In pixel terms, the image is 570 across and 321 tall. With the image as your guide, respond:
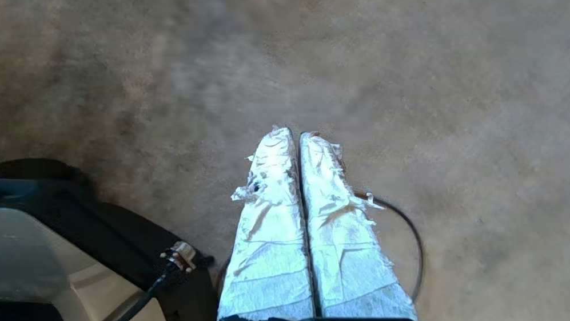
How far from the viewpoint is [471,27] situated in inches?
20.84

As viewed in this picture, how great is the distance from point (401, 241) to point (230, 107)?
1.159 ft

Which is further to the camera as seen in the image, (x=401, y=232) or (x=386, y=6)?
(x=401, y=232)

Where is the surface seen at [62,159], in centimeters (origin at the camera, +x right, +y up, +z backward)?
(-34.8, 0.1, -55.0)

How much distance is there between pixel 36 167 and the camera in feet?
1.705

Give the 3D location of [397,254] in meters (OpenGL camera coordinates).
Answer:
(0.187, -0.158, -0.625)

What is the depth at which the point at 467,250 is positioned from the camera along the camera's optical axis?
631 millimetres

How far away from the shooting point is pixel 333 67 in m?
0.533

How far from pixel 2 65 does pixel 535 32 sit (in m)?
0.764

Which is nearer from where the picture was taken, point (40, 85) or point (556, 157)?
point (40, 85)

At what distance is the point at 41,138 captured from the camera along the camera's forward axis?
1.769 ft

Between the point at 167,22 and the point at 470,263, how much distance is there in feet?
2.029

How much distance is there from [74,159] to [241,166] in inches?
10.26

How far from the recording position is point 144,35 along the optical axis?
507 mm

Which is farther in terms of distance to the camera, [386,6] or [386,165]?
[386,165]

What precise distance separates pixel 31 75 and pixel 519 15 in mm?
700

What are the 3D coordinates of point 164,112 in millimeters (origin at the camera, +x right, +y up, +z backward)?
(-180, 71, -538)

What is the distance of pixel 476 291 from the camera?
2.148 feet

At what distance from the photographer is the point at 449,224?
24.20 inches

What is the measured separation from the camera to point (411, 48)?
0.532 meters

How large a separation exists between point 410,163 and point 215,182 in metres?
0.304
